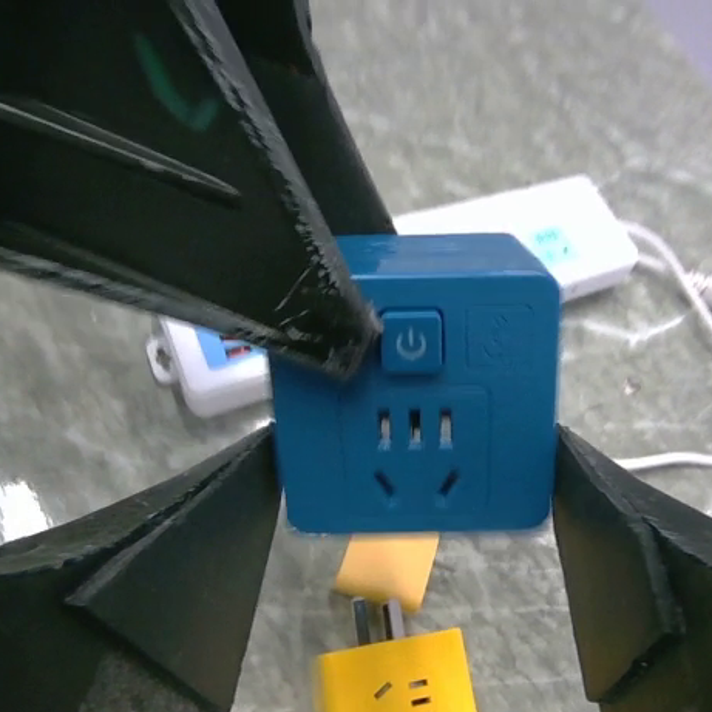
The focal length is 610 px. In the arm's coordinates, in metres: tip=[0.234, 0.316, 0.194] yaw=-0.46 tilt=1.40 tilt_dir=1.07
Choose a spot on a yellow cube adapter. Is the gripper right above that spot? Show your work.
Yellow cube adapter: pixel (400, 688)
Where the gripper would land: (413, 442)
Offset right in the picture ≈ 0.024 m (measured parallel to the ground, though from here the point appears left of the landing spot)
Offset up in the picture ≈ -0.050 m
Picture right, in the arm's axes = (cos(yaw), sin(yaw)) = (cos(-0.46), sin(-0.46)) = (0.896, -0.444)
Picture up, in the arm's axes = (-sin(yaw), cos(yaw)) = (0.444, 0.896)
Move = offset right · picture right + offset up · picture up = 0.024 · (0.896, -0.444) + (-0.050) · (0.444, 0.896) = (-0.001, -0.055) m
Target = tip + move = (0.234, 0.316) + (-0.001, -0.055) = (0.233, 0.261) m
Distance to move = √((-0.001)² + (-0.055)²) = 0.055 m
Lined up (within 0.02 m)? 0.055 ≥ 0.02, so no
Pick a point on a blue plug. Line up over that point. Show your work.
Blue plug: pixel (434, 440)
Where the gripper would land: (413, 442)
Offset right in the picture ≈ 0.000 m
Offset up in the picture ≈ -0.008 m
Picture right, in the arm's axes = (cos(yaw), sin(yaw)) = (cos(-0.46), sin(-0.46)) = (0.896, -0.444)
Picture up, in the arm's axes = (-sin(yaw), cos(yaw)) = (0.444, 0.896)
Move = offset right · picture right + offset up · picture up = 0.000 · (0.896, -0.444) + (-0.008) · (0.444, 0.896) = (-0.004, -0.007) m
Target = tip + move = (0.234, 0.316) + (-0.004, -0.007) = (0.230, 0.309) m
Distance to move = √((-0.004)² + (-0.007)²) = 0.008 m
Already lined up (within 0.02 m)? 0.008 < 0.02, so yes
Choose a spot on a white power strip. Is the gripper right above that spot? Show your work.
White power strip: pixel (562, 220)
Where the gripper would land: (413, 442)
Offset right in the picture ≈ 0.126 m
Offset up in the picture ≈ 0.232 m
Picture right, in the arm's axes = (cos(yaw), sin(yaw)) = (cos(-0.46), sin(-0.46)) = (0.896, -0.444)
Picture up, in the arm's axes = (-sin(yaw), cos(yaw)) = (0.444, 0.896)
Move = offset right · picture right + offset up · picture up = 0.126 · (0.896, -0.444) + 0.232 · (0.444, 0.896) = (0.216, 0.152) m
Target = tip + move = (0.234, 0.316) + (0.216, 0.152) = (0.450, 0.468) m
Distance to move = √(0.216² + 0.152²) = 0.264 m
Lined up (within 0.02 m)? 0.264 ≥ 0.02, so no
